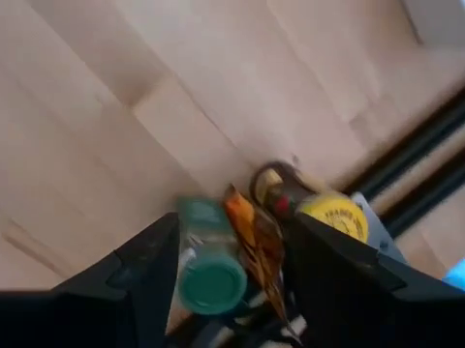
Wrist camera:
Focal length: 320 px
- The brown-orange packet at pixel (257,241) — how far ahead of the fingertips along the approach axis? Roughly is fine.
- Roughly 10 cm.
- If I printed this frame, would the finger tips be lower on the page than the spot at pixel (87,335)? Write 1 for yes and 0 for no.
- 0.
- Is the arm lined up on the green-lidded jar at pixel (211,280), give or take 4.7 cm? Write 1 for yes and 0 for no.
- 0
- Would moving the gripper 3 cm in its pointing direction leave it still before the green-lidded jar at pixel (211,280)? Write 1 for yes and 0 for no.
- 1
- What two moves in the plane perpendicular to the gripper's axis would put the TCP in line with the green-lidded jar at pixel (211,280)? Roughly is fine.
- The gripper should go 1 cm left and 8 cm down.
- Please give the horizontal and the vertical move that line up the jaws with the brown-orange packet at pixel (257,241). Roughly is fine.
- You'd go 2 cm right and 7 cm down.
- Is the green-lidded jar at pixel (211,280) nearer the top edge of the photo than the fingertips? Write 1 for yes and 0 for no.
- 0.
